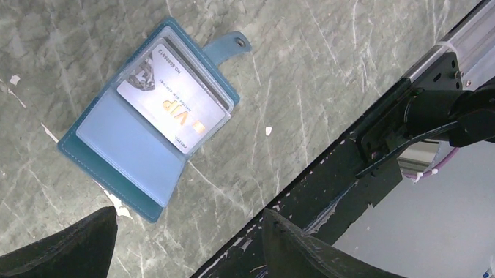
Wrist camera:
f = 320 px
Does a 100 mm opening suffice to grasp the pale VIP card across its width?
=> yep
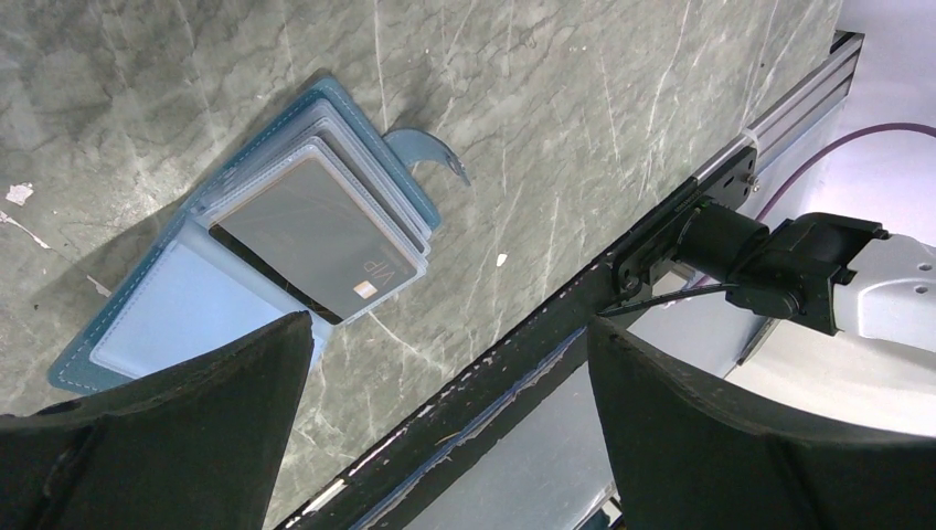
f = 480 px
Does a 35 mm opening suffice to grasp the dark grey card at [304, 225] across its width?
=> nope
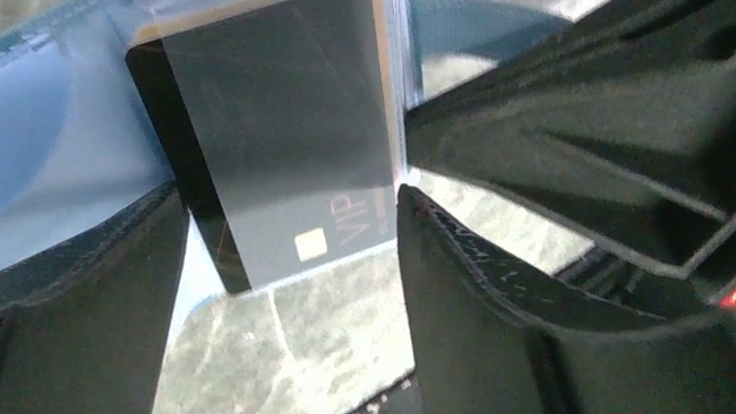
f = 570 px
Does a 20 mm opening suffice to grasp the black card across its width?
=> nope
